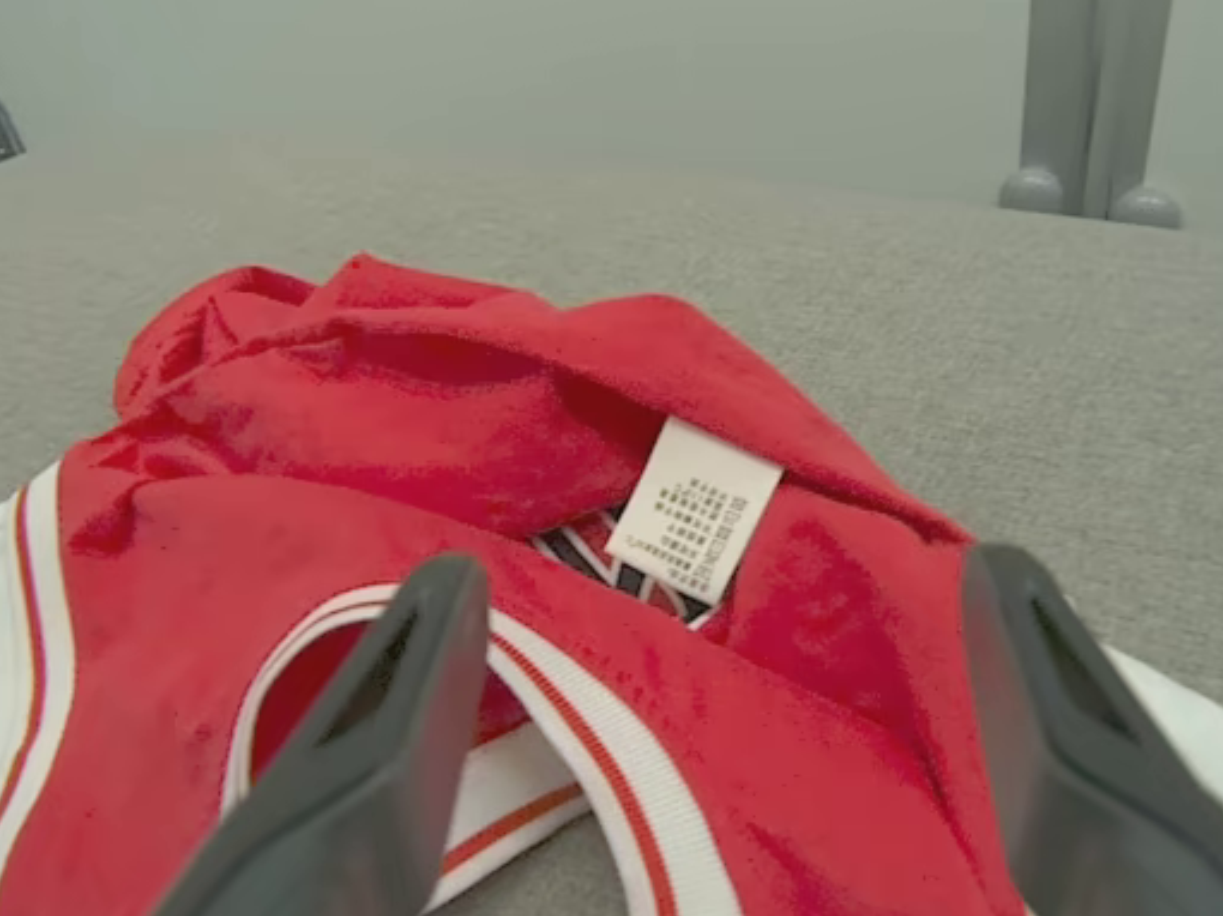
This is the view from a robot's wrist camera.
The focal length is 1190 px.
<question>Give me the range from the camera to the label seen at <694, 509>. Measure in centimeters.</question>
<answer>24.6 centimeters.</answer>
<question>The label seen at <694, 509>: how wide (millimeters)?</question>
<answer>26 millimeters.</answer>
